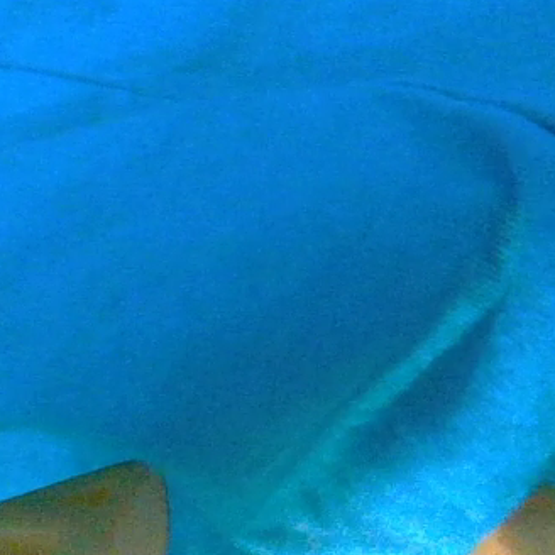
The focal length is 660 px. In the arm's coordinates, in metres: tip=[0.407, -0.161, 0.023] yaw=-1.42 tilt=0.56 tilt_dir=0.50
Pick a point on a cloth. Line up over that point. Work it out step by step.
Cloth: pixel (383, 200)
Spot straight below the gripper: (303, 499)
Gap right in the picture ≈ 0.011 m
Gap up in the picture ≈ 0.043 m
Picture right, in the arm's axes = (cos(yaw), sin(yaw)) = (cos(-1.42), sin(-1.42)) = (0.150, -0.989)
Picture up, in the arm's axes = (-sin(yaw), cos(yaw)) = (0.989, 0.150)
Move = gap right × picture right + gap up × picture up = 0.011 × (0.150, -0.989) + 0.043 × (0.989, 0.150) = (0.044, -0.004) m
Goal = tip + move = (0.407, -0.161) + (0.044, -0.004) = (0.451, -0.165) m
Length of the move = √(0.044² + (-0.004)²) = 0.044 m
Lined up before moving (within 0.02 m)? 0.044 ≥ 0.02, so no
